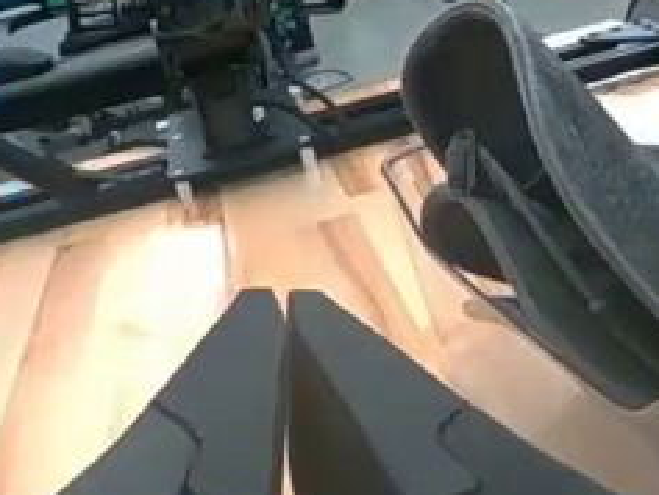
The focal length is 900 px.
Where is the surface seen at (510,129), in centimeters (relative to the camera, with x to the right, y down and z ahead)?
(5.7, -3.9, 30.1)

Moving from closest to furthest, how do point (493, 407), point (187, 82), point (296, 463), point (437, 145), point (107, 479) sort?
1. point (107, 479)
2. point (296, 463)
3. point (437, 145)
4. point (493, 407)
5. point (187, 82)

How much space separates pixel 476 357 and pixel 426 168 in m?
0.262

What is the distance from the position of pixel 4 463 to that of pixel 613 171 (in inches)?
13.10

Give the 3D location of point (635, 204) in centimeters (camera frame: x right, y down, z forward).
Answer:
(8.4, -1.3, 26.5)

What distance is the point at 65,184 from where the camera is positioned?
745 millimetres

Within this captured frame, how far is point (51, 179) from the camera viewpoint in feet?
2.429

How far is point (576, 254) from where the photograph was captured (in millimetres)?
278

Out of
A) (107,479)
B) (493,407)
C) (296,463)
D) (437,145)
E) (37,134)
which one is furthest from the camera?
(37,134)

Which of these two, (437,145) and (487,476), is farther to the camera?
(437,145)

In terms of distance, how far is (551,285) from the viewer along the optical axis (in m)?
0.281

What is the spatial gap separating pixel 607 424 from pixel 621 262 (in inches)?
6.49

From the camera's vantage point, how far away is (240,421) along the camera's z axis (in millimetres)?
72

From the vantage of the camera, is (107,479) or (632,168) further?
(632,168)

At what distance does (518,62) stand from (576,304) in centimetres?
7.3

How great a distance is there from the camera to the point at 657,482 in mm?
360

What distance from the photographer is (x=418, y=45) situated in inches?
13.53

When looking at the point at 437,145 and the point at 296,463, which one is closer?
the point at 296,463

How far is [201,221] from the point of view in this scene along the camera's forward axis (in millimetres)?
695

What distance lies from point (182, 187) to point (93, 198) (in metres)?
0.081

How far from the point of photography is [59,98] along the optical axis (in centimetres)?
106.3

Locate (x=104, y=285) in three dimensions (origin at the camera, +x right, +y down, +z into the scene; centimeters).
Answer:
(-15.9, 2.6, 62.4)
